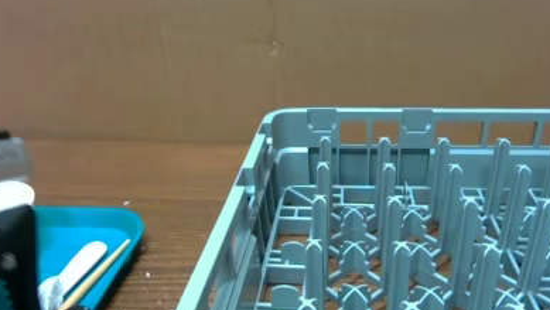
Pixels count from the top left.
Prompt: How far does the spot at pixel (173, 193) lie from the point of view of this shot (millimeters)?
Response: 540 mm

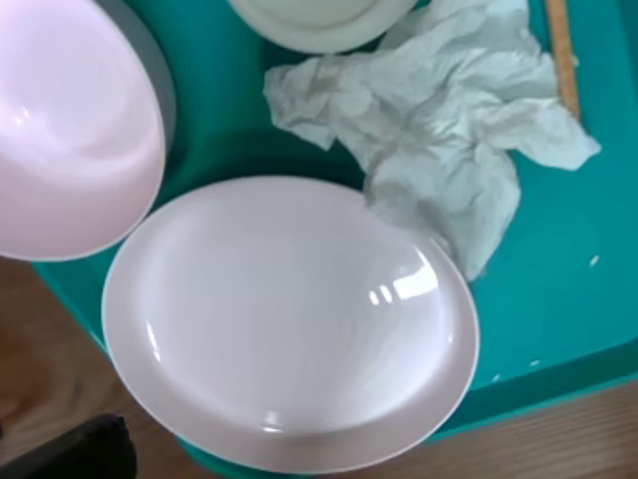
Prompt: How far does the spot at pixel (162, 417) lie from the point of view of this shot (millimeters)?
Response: 325 mm

